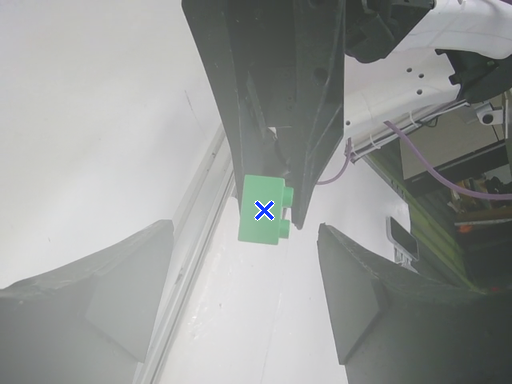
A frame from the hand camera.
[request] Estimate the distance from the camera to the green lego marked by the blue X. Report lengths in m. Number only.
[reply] 0.151
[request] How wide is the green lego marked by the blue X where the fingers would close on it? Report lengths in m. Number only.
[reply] 0.020
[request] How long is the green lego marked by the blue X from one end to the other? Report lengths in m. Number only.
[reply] 0.032
